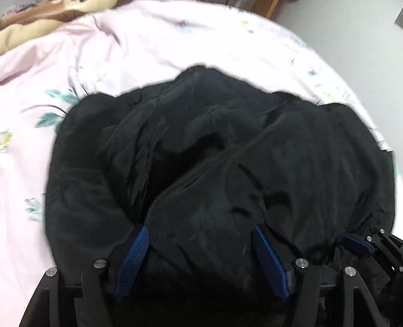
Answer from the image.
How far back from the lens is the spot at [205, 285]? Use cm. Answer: 10.3
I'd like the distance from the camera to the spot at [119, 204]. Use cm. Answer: 13.9
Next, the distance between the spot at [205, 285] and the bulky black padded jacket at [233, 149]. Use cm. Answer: 11.0
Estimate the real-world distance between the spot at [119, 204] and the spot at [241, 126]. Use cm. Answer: 12.9
